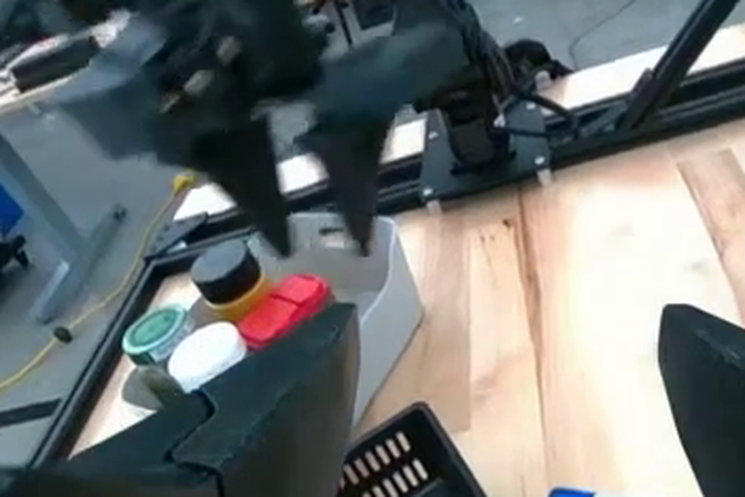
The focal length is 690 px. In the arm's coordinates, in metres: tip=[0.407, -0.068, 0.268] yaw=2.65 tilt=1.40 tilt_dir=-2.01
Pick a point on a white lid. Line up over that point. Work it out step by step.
White lid: pixel (213, 351)
Spot straight below the gripper: below the picture
Error right in the picture ≈ -0.203 m
Error up in the picture ≈ 0.224 m
Picture right, in the arm's axes = (cos(yaw), sin(yaw)) = (cos(2.65), sin(2.65)) = (-0.882, 0.472)
Picture up, in the arm's axes = (-sin(yaw), cos(yaw)) = (-0.472, -0.882)
Move = error right · picture right + error up · picture up = -0.203 · (-0.882, 0.472) + 0.224 · (-0.472, -0.882) = (0.073, -0.293) m
Goal = tip + move = (0.407, -0.068) + (0.073, -0.293) = (0.480, -0.361) m
Length of the move = √(0.073² + (-0.293)²) = 0.302 m
Lined up already (within 0.02 m)? 0.302 ≥ 0.02, so no
